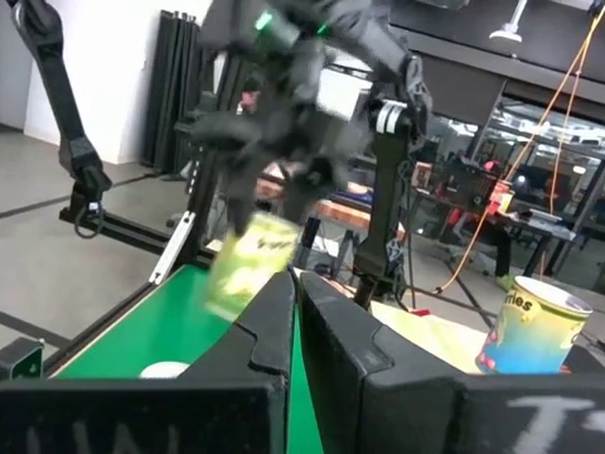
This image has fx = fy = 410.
the surface at x=151, y=134 range from camera (cm)	431.0
the surface at x=472, y=294 range from camera (cm)	387.4
the surface at x=316, y=138 range from camera (cm)	38.3
